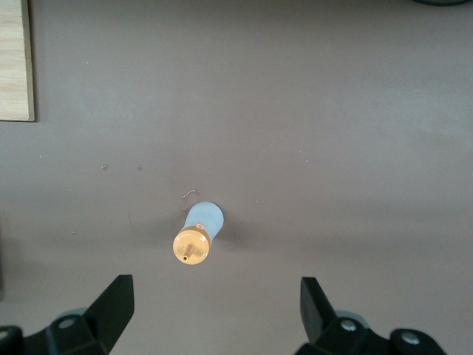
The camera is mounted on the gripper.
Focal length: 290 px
Would the gripper have to move left or right to meet the sauce at pixel 199,234?

Left.

Could you estimate how far the sauce at pixel 199,234 is from the camera (cm)?

About 41.2 cm.

